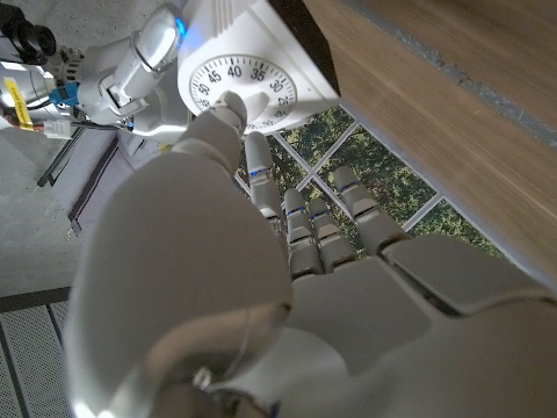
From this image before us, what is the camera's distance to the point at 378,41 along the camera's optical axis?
0.29 meters

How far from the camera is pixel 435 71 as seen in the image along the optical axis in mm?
256

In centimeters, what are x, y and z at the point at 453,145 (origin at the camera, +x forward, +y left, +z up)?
(33.5, -22.4, 7.4)

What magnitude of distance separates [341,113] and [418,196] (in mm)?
217

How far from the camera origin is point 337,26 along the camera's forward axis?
0.34m

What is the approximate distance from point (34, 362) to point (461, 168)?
1753 mm

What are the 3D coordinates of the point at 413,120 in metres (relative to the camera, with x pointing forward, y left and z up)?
(0.368, -0.190, 0.114)

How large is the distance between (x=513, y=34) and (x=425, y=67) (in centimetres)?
9.8

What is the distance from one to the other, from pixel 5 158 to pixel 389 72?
1.17m

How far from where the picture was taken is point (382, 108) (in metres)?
0.42

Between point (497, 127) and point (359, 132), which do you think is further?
point (359, 132)

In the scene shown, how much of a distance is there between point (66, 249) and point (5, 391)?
1.897 feet

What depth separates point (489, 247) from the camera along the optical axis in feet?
1.43

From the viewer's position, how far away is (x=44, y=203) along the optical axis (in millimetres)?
1054

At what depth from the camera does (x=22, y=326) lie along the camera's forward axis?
1.23m

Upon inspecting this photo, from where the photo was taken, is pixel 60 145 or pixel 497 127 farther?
pixel 60 145

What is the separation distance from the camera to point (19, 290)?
51.36 inches

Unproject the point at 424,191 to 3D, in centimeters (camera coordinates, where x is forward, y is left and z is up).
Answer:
(47.6, -26.6, 3.0)

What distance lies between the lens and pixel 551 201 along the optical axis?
262mm

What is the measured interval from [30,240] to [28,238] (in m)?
0.02

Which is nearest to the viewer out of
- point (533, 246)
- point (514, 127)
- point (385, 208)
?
point (514, 127)

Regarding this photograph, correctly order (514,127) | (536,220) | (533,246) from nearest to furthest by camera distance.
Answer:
(514,127) → (536,220) → (533,246)
